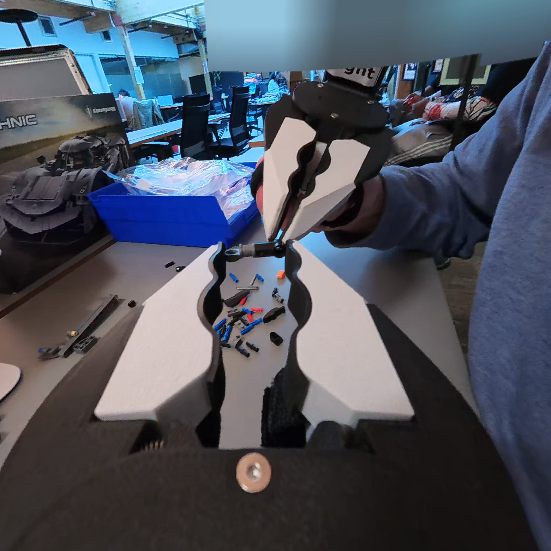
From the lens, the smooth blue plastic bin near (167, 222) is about 0.498 meters away.
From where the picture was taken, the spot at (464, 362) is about 0.278 meters away.
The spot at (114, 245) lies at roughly 0.557 meters from the camera.
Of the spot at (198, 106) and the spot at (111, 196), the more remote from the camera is the spot at (198, 106).
